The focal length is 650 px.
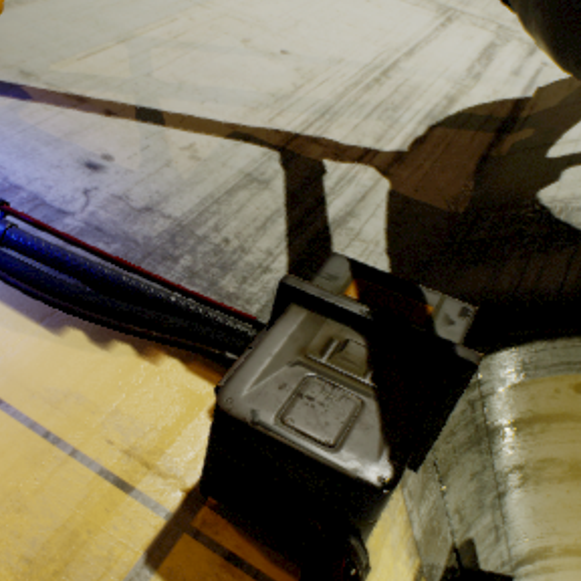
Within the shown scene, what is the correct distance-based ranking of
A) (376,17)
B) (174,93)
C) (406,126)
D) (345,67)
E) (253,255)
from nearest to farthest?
(253,255) → (174,93) → (406,126) → (345,67) → (376,17)

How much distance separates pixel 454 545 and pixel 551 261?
1067 mm

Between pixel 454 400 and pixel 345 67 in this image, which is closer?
pixel 454 400

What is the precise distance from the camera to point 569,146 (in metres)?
3.56

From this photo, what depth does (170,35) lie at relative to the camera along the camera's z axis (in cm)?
397

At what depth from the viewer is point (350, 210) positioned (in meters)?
2.94

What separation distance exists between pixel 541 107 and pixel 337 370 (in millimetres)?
3237

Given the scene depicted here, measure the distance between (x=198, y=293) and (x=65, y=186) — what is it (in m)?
0.83

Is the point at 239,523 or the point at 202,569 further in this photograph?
the point at 239,523

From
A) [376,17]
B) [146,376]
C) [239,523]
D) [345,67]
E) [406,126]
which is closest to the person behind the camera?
[239,523]

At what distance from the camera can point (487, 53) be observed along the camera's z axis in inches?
200

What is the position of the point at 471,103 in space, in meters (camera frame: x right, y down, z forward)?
(1.01, -1.08, 4.26)

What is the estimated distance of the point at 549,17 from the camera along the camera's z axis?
7.76 feet

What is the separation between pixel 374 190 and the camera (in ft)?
10.3

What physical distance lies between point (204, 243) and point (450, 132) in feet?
6.32

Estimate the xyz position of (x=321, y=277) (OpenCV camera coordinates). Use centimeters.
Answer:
(7, -3, 193)

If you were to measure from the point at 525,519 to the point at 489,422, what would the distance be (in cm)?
50

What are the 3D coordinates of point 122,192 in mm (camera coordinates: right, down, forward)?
(-696, -393, 2587)

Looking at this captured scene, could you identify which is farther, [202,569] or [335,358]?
[335,358]

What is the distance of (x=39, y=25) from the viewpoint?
3629mm

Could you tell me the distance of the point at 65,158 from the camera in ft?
8.76

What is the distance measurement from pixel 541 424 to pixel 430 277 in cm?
66

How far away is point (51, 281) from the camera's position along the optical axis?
195cm
